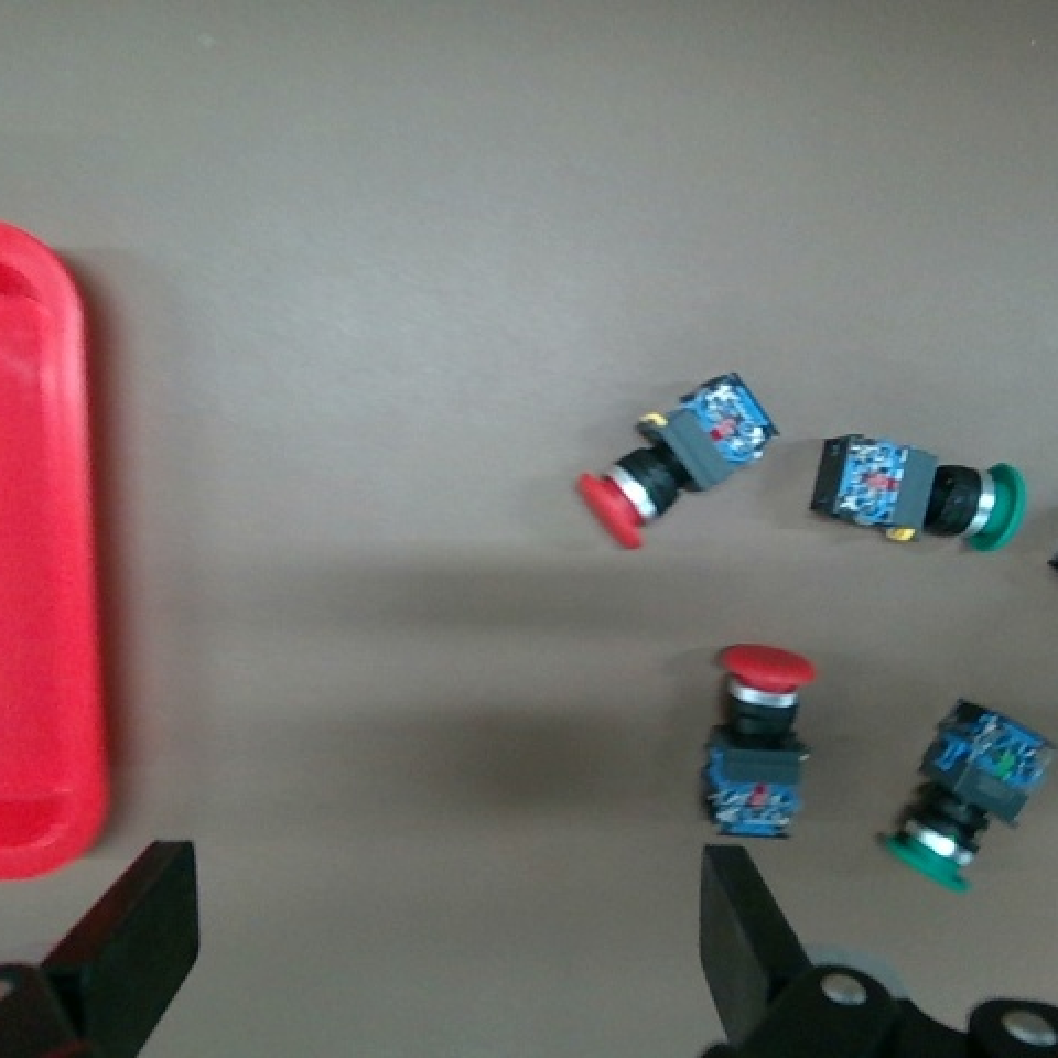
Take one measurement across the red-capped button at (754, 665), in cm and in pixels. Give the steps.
Physical span ~ 3.7 cm
Endpoints: (721, 657), (811, 680)
Span in the image = sqrt((811 - 721)**2 + (680 - 657)**2) = 93 px
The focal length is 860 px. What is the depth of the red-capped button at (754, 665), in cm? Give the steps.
Depth = focal length * physical span / span in the image = 860 * 3.7 / 93 = 34.2 cm
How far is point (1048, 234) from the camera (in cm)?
37.0
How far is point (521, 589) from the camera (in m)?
0.375
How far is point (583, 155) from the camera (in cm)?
35.7
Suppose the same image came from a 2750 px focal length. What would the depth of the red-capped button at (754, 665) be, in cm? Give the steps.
Depth = focal length * physical span / span in the image = 2750 * 3.7 / 93 = 109.4 cm
